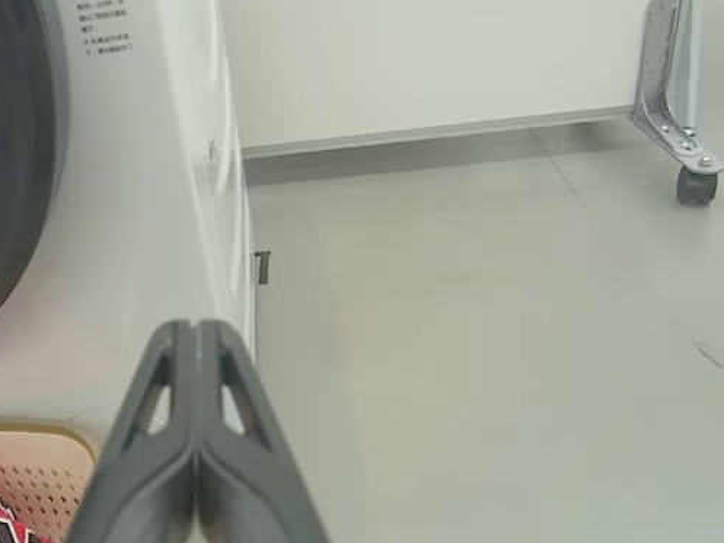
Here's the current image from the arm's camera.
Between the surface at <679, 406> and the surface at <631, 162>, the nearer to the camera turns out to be the surface at <679, 406>.
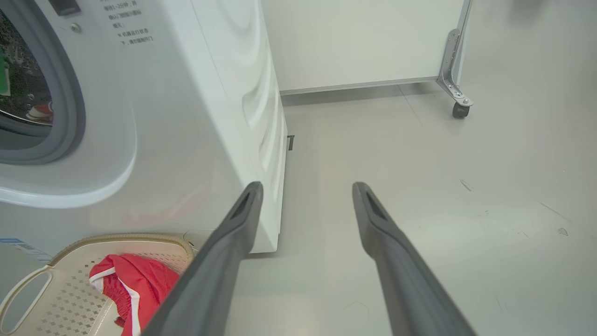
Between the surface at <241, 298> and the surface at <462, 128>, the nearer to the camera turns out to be the surface at <241, 298>.
